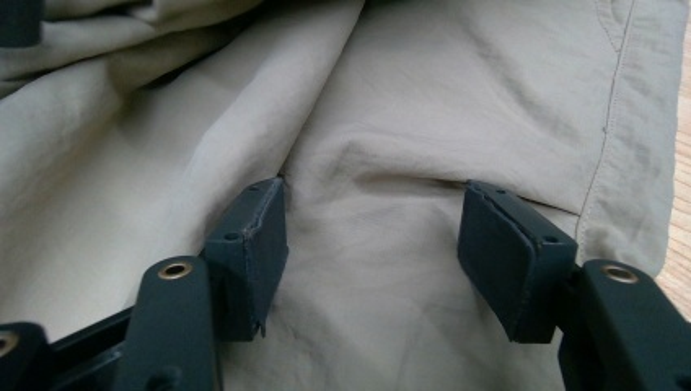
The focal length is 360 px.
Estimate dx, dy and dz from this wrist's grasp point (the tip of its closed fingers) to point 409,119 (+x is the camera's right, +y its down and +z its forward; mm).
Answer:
(18, -38, 35)

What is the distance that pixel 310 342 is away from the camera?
0.372ft

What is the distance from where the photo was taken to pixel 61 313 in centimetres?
9.5

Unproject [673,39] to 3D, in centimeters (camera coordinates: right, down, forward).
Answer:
(14.8, -7.0, 15.9)

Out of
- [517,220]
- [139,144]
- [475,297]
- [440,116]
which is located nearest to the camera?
[517,220]

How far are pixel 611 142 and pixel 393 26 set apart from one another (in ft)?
0.338

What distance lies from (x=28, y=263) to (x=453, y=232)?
0.120 metres

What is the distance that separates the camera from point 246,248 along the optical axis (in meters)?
0.068

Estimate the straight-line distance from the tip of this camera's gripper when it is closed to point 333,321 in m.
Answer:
0.036

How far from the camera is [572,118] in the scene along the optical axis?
139 millimetres

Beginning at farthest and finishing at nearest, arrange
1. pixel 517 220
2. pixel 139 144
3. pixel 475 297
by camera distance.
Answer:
1. pixel 139 144
2. pixel 475 297
3. pixel 517 220

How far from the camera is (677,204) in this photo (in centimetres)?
11.8

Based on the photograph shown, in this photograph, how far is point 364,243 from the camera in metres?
0.102

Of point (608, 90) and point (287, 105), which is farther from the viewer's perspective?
point (608, 90)

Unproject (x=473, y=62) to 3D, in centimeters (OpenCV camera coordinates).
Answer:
(5.7, -5.8, 15.5)

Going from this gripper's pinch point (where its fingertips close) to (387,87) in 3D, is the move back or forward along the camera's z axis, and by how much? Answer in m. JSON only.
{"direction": "forward", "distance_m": 0.043}

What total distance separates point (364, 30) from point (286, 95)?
0.254 feet

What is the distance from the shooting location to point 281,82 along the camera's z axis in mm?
113

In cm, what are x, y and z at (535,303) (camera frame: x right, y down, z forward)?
(3.7, 2.1, 6.9)

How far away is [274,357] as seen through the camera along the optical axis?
0.344 ft

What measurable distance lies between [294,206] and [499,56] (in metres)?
0.115

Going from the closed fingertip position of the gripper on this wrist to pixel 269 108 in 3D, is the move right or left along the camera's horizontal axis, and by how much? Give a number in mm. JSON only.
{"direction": "left", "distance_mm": 31}

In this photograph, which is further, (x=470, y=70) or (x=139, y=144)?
(x=470, y=70)

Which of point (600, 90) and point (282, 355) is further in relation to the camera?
point (600, 90)

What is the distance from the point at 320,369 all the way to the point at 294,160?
0.067 metres

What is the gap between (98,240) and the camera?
0.339 ft

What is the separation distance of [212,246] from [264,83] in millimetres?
62
